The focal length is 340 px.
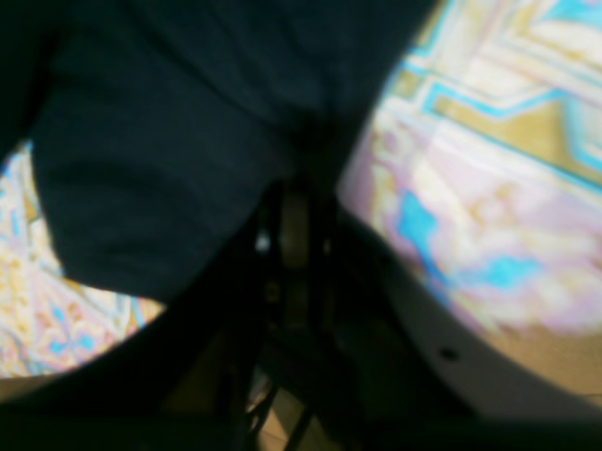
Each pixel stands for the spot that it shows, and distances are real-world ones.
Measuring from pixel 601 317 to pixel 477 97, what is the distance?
0.247 feet

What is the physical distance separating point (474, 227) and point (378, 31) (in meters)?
0.07

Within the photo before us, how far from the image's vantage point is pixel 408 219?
0.11m

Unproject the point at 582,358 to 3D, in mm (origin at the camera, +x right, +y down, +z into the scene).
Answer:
(89, 42, 107)

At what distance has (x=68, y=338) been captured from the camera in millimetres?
234

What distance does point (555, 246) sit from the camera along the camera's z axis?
0.10m

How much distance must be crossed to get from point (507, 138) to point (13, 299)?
31.7cm

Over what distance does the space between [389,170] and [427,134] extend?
1.5 cm

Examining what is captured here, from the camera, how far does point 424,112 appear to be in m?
0.10

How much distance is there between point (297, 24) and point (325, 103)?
0.03 meters

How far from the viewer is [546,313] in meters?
0.11

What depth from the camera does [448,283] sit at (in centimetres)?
11.6

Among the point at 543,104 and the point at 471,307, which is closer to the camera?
the point at 543,104

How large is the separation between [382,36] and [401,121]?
0.02 metres

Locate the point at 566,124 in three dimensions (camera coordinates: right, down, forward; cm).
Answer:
(6.8, -2.6, 8.7)

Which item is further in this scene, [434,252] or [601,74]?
[434,252]

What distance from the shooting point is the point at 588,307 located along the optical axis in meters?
0.10

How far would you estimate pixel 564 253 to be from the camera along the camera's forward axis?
9.8 centimetres

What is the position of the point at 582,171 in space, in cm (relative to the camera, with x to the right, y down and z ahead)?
(7.5, -1.4, 9.0)

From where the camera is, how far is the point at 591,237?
0.309 ft
